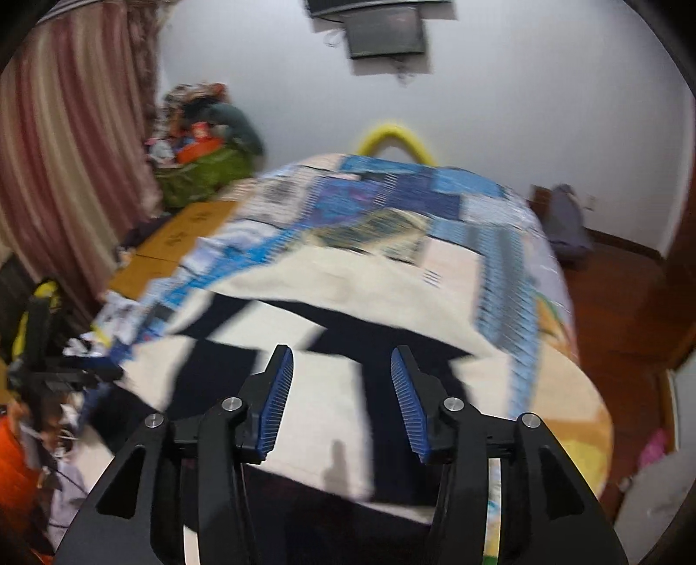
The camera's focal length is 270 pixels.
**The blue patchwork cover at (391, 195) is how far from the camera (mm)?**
Maybe 641 mm.

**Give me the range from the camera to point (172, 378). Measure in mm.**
Depth: 232 mm.

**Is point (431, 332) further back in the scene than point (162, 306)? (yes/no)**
no

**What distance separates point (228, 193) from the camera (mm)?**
It's roughly 1062 mm from the lens.

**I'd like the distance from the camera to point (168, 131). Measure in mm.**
Roughly 1396 mm.

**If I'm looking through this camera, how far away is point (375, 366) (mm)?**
Maybe 259 mm.

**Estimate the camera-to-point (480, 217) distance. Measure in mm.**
Looks like 504 mm.

